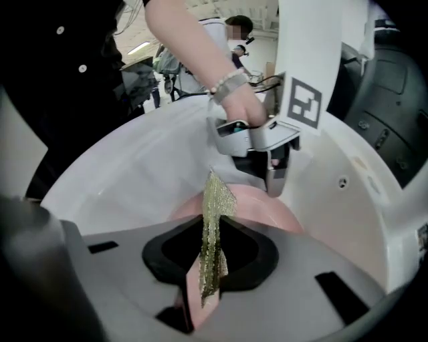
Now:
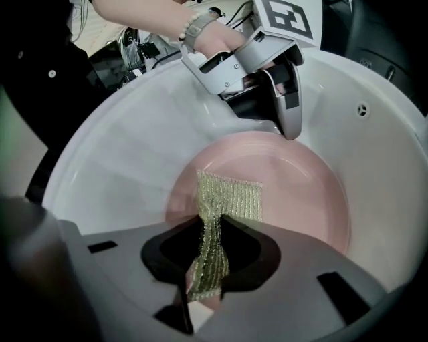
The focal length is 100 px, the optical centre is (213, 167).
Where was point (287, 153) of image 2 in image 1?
[267, 207]
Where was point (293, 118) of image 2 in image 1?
[277, 185]
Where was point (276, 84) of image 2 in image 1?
[272, 159]
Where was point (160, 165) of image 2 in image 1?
[164, 198]
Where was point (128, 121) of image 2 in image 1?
[149, 156]
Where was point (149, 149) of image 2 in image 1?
[159, 183]
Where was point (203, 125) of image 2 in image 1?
[206, 166]
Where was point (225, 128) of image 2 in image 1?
[222, 172]
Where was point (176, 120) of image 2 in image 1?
[186, 160]
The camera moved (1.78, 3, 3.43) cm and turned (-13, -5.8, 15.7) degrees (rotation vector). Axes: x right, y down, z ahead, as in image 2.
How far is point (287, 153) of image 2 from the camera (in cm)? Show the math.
Match in image 1: (267, 207)
Lens distortion: too large to triangulate
Depth by eye ≈ 15.2 cm
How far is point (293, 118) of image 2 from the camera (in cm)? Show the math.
Match in image 1: (277, 185)
Lens distortion: too large to triangulate
Depth by eye ≈ 10.6 cm
